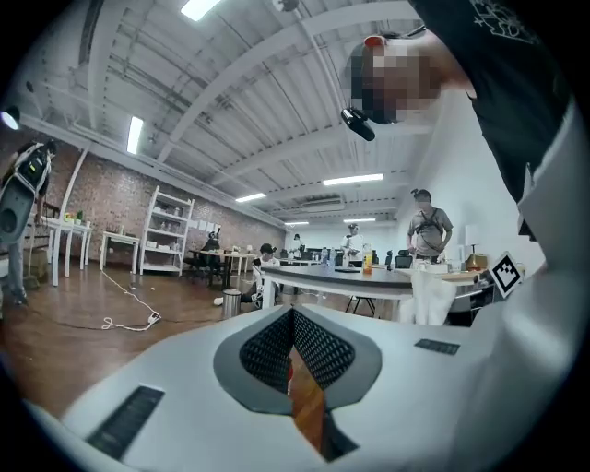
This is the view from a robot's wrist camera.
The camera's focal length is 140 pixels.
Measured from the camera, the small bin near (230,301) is 1.49 meters away.
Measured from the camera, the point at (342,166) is 2.90 meters away.
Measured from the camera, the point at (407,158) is 2.18 meters away.
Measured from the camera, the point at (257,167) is 2.74 meters away.
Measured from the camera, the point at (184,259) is 2.62 meters away.
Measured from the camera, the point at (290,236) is 5.71 meters away.
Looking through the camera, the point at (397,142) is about 1.89 meters away.
